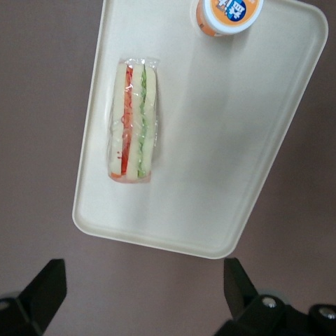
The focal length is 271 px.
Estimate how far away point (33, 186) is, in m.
0.404
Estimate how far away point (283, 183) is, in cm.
40.4
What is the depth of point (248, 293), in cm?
10.5
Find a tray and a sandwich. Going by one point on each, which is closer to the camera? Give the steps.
Tray: at (216, 153), depth: about 38.5 cm
Sandwich: at (134, 119), depth: about 30.3 cm
Depths: 30.3 < 38.5
Answer: sandwich
